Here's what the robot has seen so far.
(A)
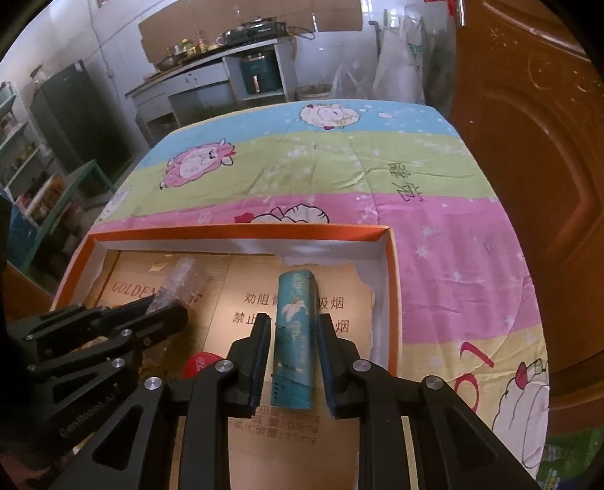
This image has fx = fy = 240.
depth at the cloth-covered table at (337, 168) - 22.6 cm
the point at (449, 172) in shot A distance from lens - 20.7 cm
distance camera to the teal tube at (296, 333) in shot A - 12.0 cm
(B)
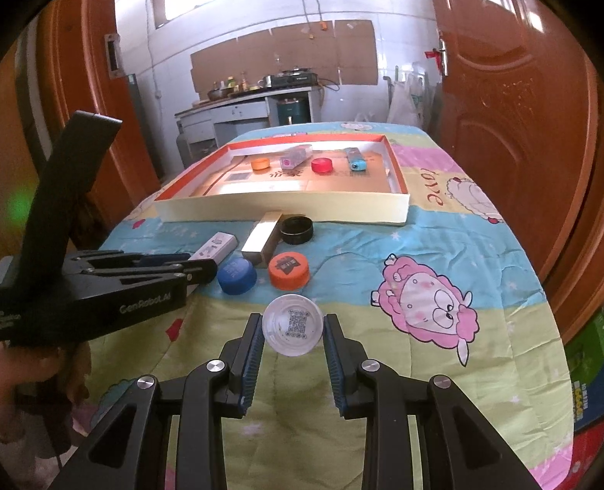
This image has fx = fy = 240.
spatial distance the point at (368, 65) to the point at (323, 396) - 225.0 cm
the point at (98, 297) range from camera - 6.9 cm
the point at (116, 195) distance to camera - 30.0 cm
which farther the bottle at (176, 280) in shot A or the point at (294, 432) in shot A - the bottle at (176, 280) in shot A
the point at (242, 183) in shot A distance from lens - 23.3 cm
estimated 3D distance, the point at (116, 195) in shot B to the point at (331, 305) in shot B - 37.7 cm
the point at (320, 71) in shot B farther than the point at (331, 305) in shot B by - 152.0 cm
